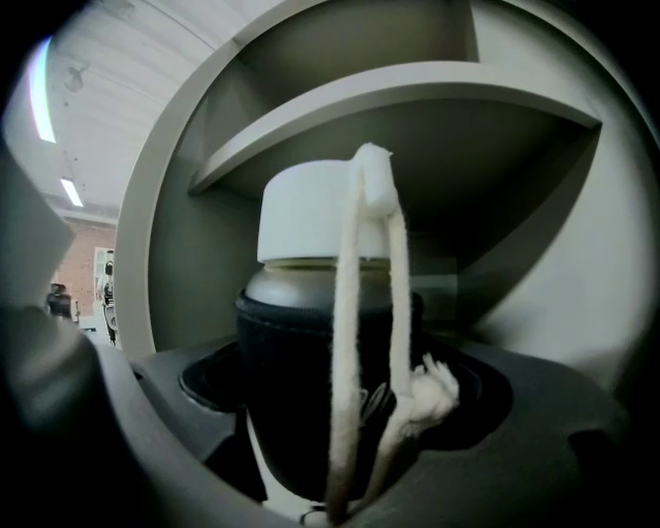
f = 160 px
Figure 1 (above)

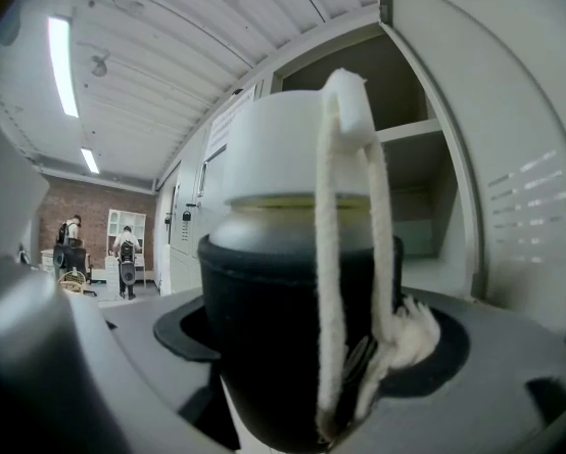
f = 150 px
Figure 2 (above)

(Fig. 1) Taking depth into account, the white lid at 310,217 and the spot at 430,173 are 0.102 m apart.
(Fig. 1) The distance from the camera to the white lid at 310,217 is 0.074 m.
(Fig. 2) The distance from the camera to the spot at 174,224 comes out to 0.585 m.
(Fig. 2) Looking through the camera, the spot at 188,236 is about 0.444 m away.
